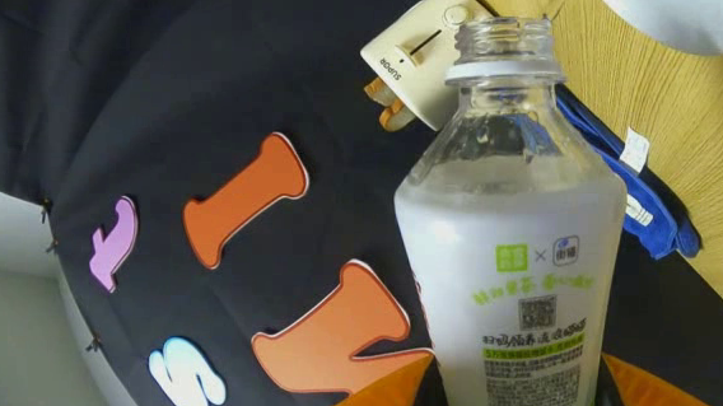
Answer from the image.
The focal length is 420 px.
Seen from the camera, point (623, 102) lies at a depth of 32 cm.
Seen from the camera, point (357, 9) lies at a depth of 57 cm.
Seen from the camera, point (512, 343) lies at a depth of 8 cm.
